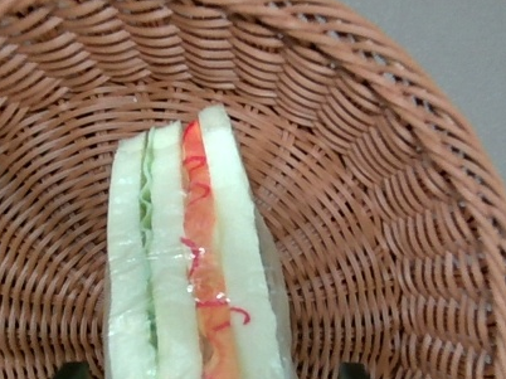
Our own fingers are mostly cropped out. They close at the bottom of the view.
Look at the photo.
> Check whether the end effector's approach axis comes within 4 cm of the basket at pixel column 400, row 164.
No
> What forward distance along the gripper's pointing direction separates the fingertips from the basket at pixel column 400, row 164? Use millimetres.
Around 39 mm
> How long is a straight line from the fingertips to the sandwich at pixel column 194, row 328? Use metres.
Around 0.034 m
